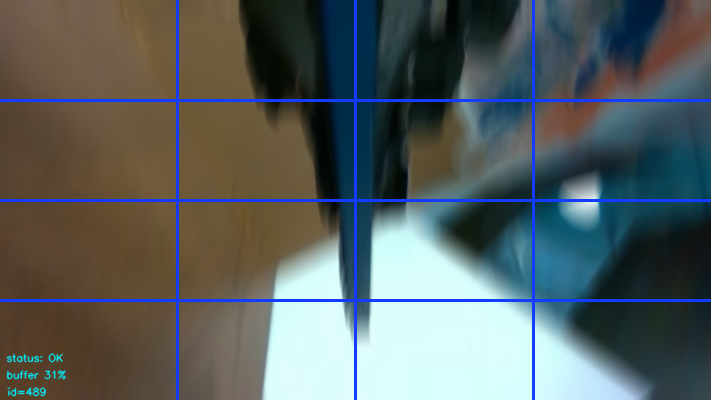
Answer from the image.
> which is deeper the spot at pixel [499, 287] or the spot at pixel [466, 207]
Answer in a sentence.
Between the spot at pixel [499, 287] and the spot at pixel [466, 207], the one lying at greater depth is the spot at pixel [466, 207].
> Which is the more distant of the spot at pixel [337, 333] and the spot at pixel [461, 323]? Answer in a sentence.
Comparing the spot at pixel [461, 323] and the spot at pixel [337, 333], the more distant object is the spot at pixel [337, 333].
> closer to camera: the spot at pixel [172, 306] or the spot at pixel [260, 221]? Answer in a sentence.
For the spot at pixel [172, 306] versus the spot at pixel [260, 221], closer to the camera is the spot at pixel [172, 306].
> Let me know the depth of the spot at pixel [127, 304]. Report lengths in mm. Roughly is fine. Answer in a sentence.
The spot at pixel [127, 304] appears at a camera distance of 312 millimetres.
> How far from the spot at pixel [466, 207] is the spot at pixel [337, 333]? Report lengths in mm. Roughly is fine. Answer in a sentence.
The distance of the spot at pixel [337, 333] from the spot at pixel [466, 207] is about 529 millimetres.
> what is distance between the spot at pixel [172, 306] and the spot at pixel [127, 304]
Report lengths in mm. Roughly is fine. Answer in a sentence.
A string stretched from the spot at pixel [172, 306] to the spot at pixel [127, 304] would measure 72 millimetres.
